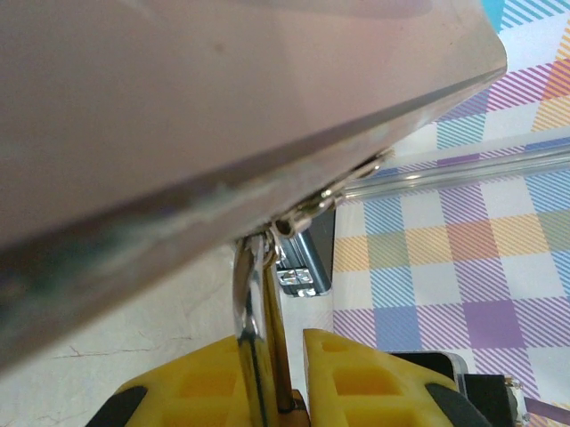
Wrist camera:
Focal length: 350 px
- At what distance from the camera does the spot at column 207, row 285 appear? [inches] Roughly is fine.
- 12 inches or so.
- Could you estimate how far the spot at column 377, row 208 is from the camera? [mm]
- 863 millimetres from the camera.
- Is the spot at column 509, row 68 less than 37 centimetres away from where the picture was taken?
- No
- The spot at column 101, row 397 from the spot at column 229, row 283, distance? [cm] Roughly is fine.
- They're about 16 centimetres apart.
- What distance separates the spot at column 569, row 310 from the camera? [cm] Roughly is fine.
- Looks like 63 centimetres.
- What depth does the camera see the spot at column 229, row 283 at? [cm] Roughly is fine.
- The spot at column 229, row 283 sits about 33 centimetres away.
